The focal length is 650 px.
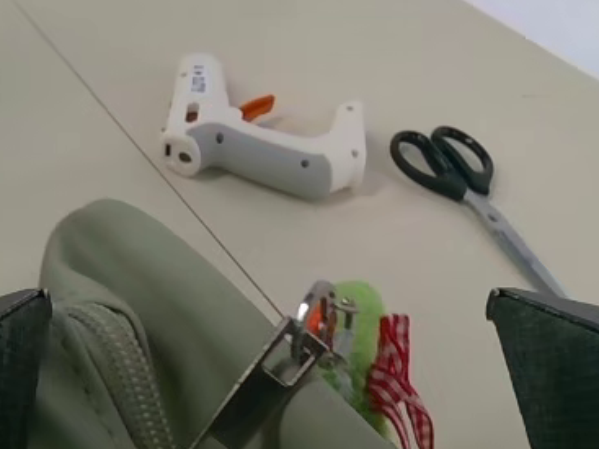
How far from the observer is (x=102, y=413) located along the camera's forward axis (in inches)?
3.91

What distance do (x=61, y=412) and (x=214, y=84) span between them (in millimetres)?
365

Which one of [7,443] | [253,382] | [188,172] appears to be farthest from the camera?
[188,172]

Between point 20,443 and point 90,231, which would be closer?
point 20,443

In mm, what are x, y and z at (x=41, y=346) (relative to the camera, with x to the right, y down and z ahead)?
(-39, 18, 92)

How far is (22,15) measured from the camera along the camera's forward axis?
1.638 feet

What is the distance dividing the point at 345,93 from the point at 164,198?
7.13 inches

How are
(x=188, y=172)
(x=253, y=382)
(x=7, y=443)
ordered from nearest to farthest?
1. (x=7, y=443)
2. (x=253, y=382)
3. (x=188, y=172)

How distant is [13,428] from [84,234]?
0.200 ft

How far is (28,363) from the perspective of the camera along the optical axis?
0.086 metres

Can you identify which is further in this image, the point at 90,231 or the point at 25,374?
the point at 90,231

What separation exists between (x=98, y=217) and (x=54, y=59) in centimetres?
37.1

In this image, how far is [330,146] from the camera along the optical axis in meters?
0.409

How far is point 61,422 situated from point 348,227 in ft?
0.961

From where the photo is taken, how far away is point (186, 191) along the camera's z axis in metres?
0.375

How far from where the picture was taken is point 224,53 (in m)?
0.504

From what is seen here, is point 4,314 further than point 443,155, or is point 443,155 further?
point 443,155

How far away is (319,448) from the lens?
98 mm

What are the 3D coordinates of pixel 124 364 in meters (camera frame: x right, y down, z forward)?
(-0.030, 0.024, 0.106)

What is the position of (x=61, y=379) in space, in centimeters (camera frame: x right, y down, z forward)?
(-3.9, 2.6, 10.1)

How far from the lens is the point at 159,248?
0.416 feet

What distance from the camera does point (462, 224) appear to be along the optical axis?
1.327 ft
